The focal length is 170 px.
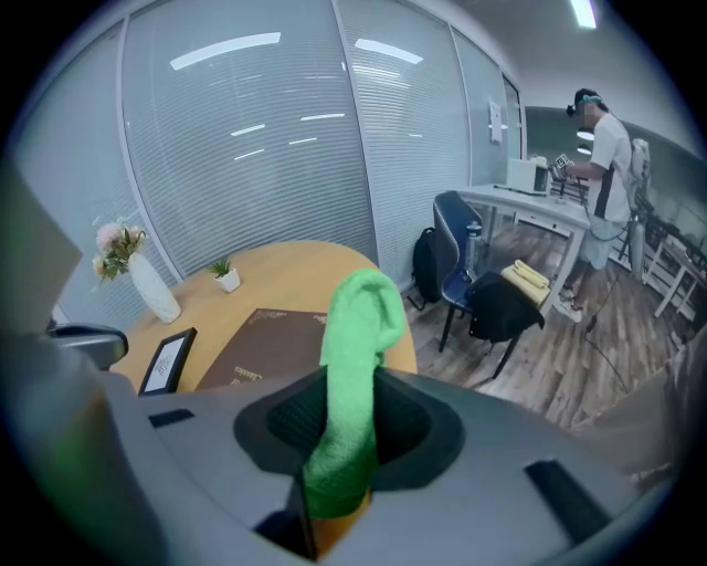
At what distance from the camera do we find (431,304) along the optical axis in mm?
1238

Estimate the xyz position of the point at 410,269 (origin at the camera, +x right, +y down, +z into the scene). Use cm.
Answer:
(45.0, -12.5, 133.5)

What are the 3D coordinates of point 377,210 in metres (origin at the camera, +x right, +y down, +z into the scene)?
(0.127, -0.440, 0.942)

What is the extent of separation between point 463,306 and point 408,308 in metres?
0.64

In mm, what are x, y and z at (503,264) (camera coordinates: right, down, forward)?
(1598, -213, 1459)

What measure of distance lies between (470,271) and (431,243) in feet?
1.53

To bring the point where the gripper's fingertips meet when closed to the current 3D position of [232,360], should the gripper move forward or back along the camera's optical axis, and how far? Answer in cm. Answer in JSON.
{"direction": "forward", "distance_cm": 4.0}

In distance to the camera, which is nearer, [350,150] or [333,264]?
[333,264]

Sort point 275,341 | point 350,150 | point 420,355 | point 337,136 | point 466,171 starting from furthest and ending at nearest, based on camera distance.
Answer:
1. point 466,171
2. point 420,355
3. point 350,150
4. point 337,136
5. point 275,341

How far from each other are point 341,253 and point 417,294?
3.525ft

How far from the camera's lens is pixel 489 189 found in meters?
1.06

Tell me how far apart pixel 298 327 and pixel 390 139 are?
109.1cm

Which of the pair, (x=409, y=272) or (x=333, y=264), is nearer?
(x=333, y=264)

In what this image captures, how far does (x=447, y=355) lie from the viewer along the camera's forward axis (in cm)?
87.8

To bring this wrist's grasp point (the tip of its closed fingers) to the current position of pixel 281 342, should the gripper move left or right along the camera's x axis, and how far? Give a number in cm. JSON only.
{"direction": "left", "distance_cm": 7.2}

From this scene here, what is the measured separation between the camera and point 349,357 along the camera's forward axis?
0.301 ft

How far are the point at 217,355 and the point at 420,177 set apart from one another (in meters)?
1.32

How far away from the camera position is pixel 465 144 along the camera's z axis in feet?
3.36

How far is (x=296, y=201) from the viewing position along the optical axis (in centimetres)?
72.5

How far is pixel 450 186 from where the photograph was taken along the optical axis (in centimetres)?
114.8

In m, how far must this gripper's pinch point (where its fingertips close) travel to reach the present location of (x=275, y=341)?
0.10

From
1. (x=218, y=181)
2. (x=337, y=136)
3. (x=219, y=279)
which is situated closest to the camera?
(x=219, y=279)

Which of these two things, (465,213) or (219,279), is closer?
(219,279)

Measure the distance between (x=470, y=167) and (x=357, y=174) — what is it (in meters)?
1.20

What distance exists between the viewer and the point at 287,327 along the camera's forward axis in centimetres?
17.9

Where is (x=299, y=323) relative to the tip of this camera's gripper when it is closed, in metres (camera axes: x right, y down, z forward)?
(-0.057, -0.009, 0.075)

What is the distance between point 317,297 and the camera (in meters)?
0.29
